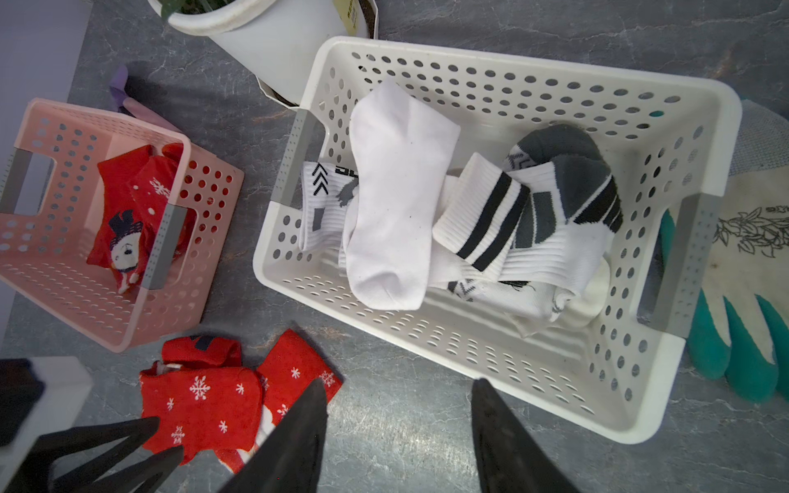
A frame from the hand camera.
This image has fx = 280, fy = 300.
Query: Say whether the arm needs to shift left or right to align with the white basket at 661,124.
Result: Right for the white basket at 661,124.
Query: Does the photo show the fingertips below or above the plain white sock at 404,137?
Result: The fingertips appear below the plain white sock at 404,137 in the photo.
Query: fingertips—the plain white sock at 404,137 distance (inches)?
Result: Around 7.2 in to the plain white sock at 404,137.
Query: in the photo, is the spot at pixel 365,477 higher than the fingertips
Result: No.
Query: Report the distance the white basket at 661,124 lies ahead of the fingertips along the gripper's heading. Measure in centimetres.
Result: 15.2 cm along the approach axis.
